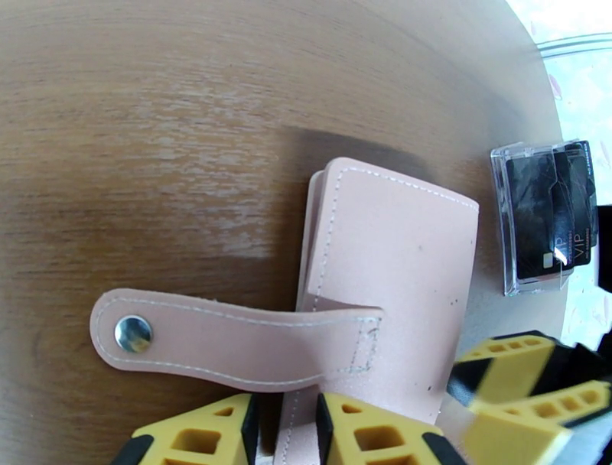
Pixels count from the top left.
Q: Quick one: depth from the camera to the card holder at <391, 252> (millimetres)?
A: Approx. 90 millimetres.
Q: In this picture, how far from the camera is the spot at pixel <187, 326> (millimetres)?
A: Approx. 74 millimetres.
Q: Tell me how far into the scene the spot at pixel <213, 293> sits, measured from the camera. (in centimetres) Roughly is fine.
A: Approx. 8 centimetres.
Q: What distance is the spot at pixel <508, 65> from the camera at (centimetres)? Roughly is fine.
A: Approx. 21 centimetres.
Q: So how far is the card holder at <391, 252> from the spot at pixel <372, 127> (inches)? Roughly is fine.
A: Approx. 2 inches.
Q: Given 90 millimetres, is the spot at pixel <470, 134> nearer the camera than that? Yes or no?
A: No.
